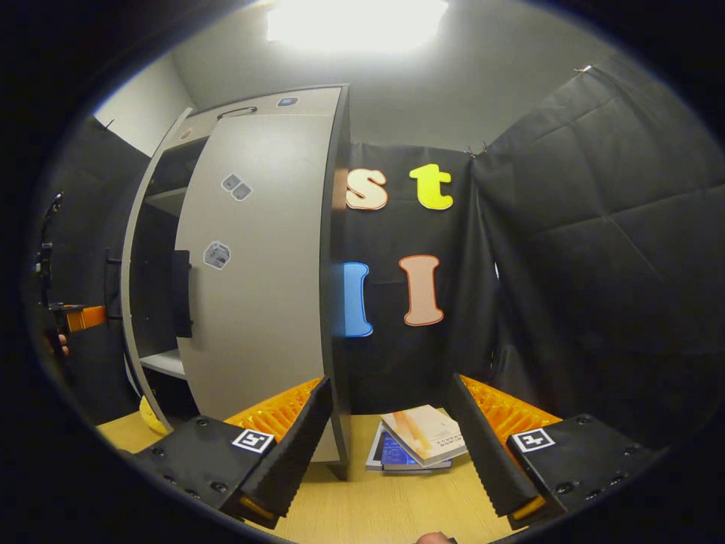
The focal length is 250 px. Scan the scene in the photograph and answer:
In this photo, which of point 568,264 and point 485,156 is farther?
point 485,156

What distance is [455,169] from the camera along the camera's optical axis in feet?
3.394

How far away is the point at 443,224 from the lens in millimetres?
995

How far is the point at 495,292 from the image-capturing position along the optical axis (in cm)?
89.6

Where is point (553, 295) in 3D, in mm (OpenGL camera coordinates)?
(572, -77, -560)

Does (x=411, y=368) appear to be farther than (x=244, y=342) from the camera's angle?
Yes

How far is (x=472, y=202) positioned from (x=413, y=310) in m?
0.628

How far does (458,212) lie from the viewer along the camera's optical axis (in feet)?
3.300

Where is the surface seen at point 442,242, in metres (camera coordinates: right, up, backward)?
(0.339, 0.142, -0.982)

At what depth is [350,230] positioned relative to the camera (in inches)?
37.92

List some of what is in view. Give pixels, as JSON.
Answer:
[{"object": "wooden table", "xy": [376, 506]}]

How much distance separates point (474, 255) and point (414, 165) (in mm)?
556

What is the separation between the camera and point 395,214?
98.8 cm

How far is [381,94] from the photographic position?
3.287ft

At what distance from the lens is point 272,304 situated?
0.354 metres

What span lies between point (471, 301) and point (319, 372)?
2.594ft

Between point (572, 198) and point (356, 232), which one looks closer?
point (572, 198)

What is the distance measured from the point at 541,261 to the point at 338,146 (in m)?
0.683
